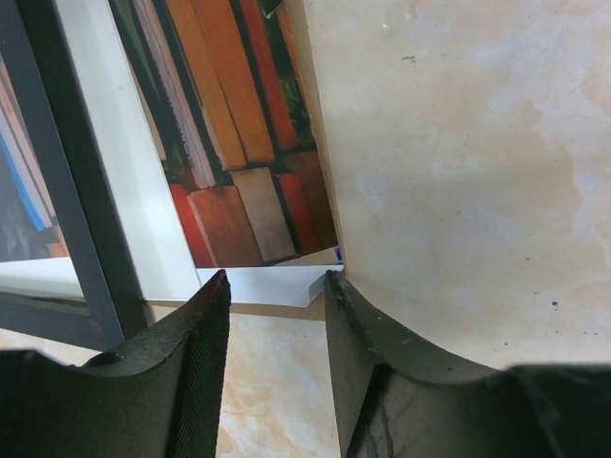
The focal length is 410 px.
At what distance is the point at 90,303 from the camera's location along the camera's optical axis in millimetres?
195

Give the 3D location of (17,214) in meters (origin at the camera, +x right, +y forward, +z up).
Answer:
(-0.168, 0.229, 0.009)

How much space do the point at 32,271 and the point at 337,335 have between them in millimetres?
220

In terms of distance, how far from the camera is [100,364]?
0.230ft

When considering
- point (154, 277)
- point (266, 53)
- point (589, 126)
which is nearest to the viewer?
point (589, 126)

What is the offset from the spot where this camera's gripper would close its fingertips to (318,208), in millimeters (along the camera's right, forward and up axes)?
(14, -3, 27)

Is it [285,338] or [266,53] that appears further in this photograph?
[285,338]

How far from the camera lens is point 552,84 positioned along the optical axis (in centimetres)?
10.7

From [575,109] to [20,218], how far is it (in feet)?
0.870

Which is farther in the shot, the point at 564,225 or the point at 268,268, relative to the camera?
the point at 268,268

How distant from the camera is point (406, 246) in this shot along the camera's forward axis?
0.138 metres

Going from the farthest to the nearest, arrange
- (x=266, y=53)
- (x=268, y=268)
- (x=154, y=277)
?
1. (x=154, y=277)
2. (x=268, y=268)
3. (x=266, y=53)

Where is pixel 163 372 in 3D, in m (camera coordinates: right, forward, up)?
(-0.023, 0.065, -0.023)

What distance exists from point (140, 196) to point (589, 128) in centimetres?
16.3

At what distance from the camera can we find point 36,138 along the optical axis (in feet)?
0.556

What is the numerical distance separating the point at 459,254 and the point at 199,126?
0.103 metres

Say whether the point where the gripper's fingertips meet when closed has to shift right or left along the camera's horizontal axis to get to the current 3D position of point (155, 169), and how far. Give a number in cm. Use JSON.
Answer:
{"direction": "left", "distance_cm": 5.4}

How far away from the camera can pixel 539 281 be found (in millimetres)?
125

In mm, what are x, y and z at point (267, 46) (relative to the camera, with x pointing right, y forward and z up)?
(-12, 132, 59)

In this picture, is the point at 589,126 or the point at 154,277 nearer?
the point at 589,126

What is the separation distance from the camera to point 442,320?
0.142 metres

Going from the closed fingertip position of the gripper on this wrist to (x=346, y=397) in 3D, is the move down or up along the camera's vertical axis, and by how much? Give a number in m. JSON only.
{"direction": "down", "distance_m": 0.021}

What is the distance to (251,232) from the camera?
0.531 feet

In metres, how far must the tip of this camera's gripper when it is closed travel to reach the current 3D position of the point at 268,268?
0.017

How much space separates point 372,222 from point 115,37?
0.122 metres

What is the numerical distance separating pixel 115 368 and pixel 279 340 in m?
0.116

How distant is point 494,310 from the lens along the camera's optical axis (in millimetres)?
134
